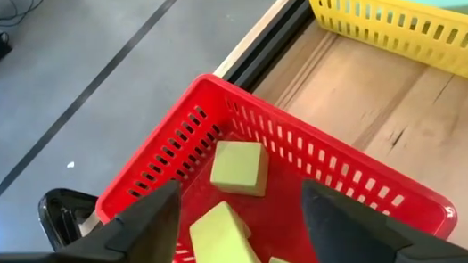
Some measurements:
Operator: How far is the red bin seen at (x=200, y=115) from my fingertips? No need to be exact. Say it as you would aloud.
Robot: one hundred two millimetres
